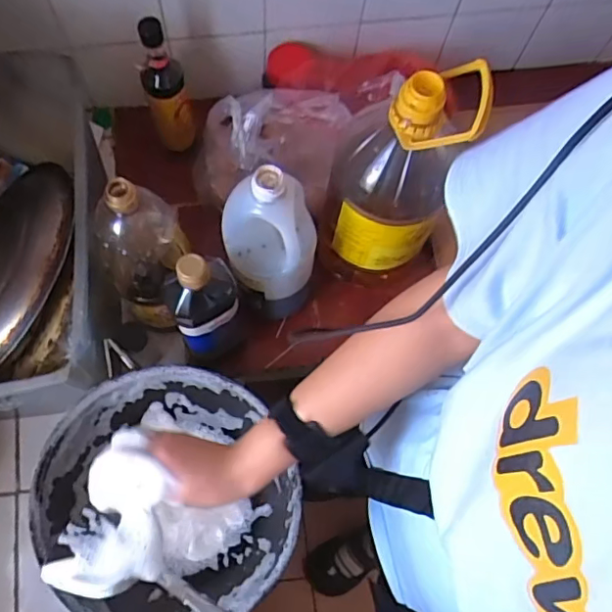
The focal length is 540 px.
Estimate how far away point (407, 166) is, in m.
0.617
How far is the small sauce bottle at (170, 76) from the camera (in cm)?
77.7
